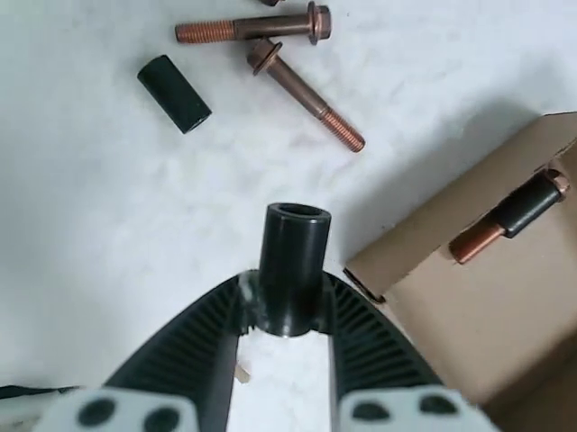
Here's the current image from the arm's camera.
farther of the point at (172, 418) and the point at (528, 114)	The point at (528, 114).
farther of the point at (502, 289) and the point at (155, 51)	The point at (502, 289).
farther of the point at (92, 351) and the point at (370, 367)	The point at (92, 351).
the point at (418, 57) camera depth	223 millimeters.
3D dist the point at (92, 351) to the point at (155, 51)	162 millimeters.
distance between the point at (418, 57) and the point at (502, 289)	151 millimeters.
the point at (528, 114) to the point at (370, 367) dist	216 millimeters.
